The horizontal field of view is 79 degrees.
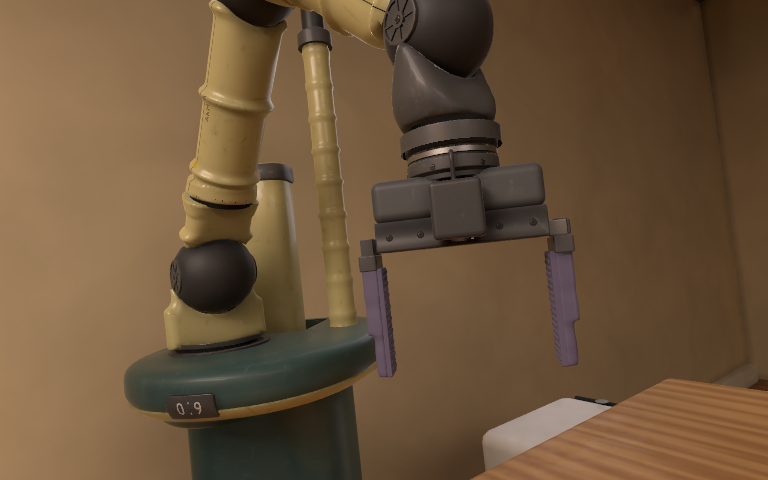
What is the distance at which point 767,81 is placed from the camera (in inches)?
122.52

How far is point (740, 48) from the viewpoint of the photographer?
3.219 meters

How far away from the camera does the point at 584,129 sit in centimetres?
237.2

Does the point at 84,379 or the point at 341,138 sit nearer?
the point at 84,379

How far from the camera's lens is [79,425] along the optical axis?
1.063m

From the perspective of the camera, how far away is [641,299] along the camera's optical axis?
2538 mm

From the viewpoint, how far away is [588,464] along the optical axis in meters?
0.714

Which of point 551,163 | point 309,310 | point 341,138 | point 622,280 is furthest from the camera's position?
point 622,280

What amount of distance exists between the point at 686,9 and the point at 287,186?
3640 mm

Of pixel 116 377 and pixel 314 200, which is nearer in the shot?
pixel 116 377

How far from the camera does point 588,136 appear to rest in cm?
238.7

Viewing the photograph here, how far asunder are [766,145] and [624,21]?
1.389m

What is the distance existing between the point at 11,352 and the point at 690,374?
3.209 meters

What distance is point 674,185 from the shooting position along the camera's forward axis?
2.893m

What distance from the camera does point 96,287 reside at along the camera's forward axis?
110.6 centimetres

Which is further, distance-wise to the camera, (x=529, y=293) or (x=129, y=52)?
(x=529, y=293)

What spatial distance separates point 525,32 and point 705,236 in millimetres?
1961

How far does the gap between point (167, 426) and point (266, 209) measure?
719 mm

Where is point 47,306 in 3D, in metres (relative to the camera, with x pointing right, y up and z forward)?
(-0.752, -0.149, 1.049)

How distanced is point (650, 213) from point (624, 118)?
0.561 m

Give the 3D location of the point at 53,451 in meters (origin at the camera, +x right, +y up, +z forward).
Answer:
(-0.726, -0.465, 1.032)

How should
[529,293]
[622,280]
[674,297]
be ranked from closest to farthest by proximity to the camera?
1. [529,293]
2. [622,280]
3. [674,297]

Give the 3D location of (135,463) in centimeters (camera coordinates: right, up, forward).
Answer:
(-59.2, -53.2, 111.8)
